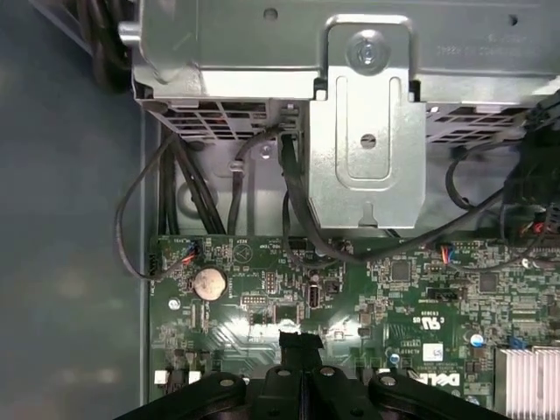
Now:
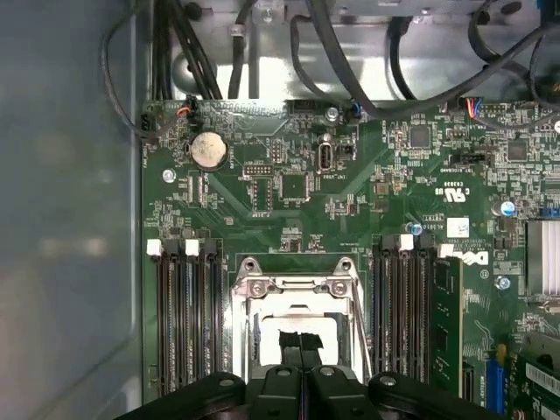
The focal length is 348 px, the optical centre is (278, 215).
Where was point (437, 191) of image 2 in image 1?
[414, 319]
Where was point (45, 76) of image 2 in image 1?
[72, 288]
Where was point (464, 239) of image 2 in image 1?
[438, 362]
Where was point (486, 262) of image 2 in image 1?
[457, 383]
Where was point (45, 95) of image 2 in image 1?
[72, 306]
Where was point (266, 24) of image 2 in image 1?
[263, 159]
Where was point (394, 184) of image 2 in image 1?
[376, 313]
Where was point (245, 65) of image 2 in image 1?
[244, 194]
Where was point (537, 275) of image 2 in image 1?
[503, 396]
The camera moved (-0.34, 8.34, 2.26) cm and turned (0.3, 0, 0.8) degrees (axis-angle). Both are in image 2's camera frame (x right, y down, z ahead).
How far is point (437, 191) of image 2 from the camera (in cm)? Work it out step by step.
Match in image 1: (414, 319)
Lens distortion: small
Without the rotation = (414, 319) rotated by (-0.3, 0, -0.8) degrees = (416, 319)
Shift in y = 319 - 191 = 128 px
Pixels from centre = 319 - 215 = 104 px
Depth = (focal length · move down - pixels from centre · move ahead) / shift = (348 · 8.34 - 104 · 2.26) / 128 = (2902.32 - 235.04) / 128 = 2667.28 / 128 = 20.8 cm
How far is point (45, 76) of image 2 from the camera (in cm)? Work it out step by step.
Match in image 1: (72, 288)
Lens distortion: small
Without the rotation = (72, 288) rotated by (-0.3, 0, -0.8) degrees = (73, 293)
Shift in y = 293 - 76 = 217 px
Pixels from centre = 293 - 215 = 78 px
Depth = (focal length · move down - pixels from centre · move ahead) / shift = (348 · 8.34 - 78 · 2.26) / 217 = (2902.32 - 176.28) / 217 = 2726.04 / 217 = 12.6 cm
